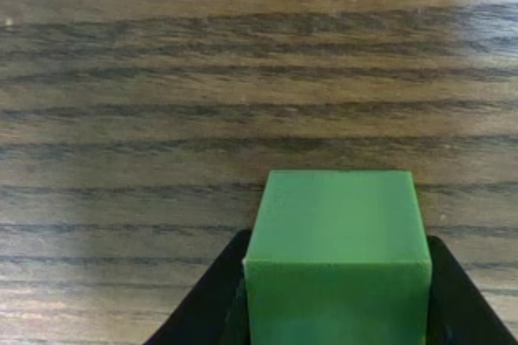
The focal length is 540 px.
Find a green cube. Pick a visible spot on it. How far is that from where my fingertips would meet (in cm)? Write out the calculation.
Where the fingertips would meet: at (337, 265), depth ≈ 9.9 cm
Green cube: at (335, 253), depth ≈ 7.6 cm
Ahead = object depth − fingertip depth = 7.6 − 9.9 = -2.3 cm
Right of the fingertips ≈ 0.0 cm
Down from the fingertips ≈ -0.9 cm
Distance = √(ahead² + right² + down²) = √((-2.3)² + 0.0² + (-0.9)²) = 2.5 cm
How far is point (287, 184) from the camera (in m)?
0.09
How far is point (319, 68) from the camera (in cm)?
9.2
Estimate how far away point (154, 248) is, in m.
0.10
